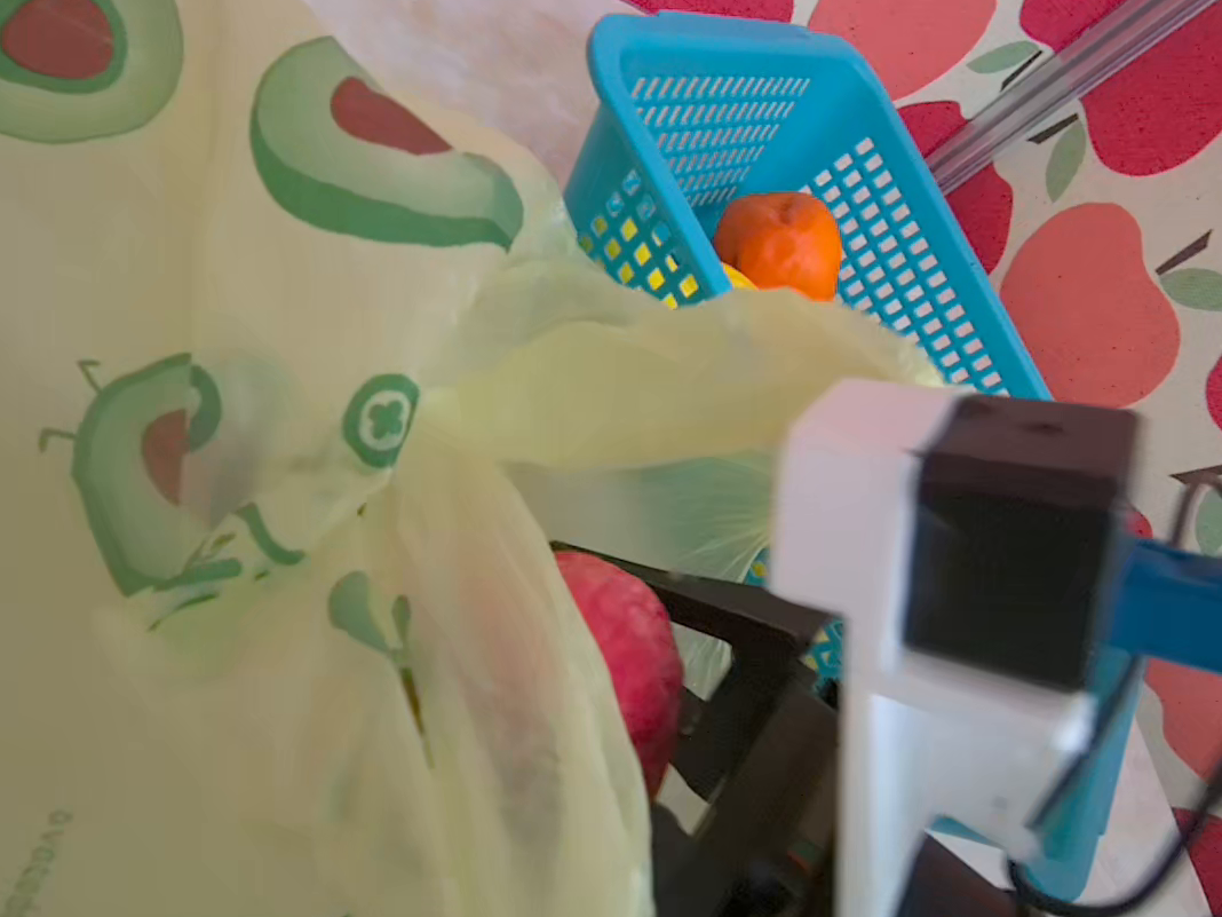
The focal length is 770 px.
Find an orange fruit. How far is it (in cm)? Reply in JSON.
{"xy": [776, 237], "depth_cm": 37.8}
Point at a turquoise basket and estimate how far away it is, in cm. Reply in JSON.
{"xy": [737, 108], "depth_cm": 38.0}
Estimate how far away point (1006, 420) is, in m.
0.108
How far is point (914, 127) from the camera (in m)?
0.771
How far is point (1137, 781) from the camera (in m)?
0.595
